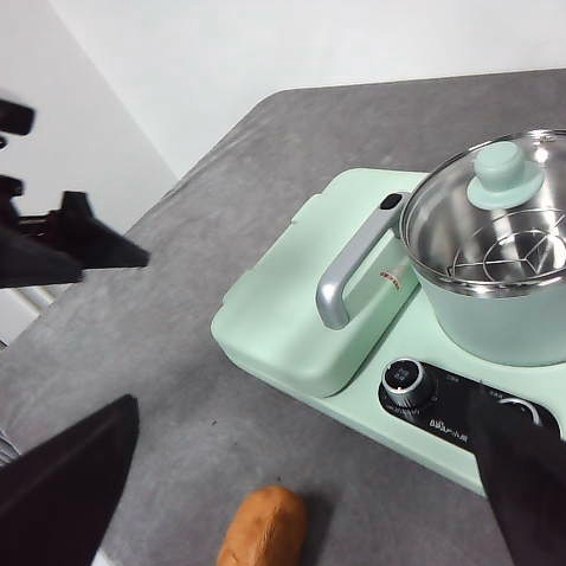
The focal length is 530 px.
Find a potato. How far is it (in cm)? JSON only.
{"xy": [261, 528], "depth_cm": 40.0}
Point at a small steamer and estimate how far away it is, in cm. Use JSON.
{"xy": [536, 302], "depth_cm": 33.1}
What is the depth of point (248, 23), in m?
1.019
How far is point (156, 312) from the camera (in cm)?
74.3
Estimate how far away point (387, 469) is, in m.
0.437
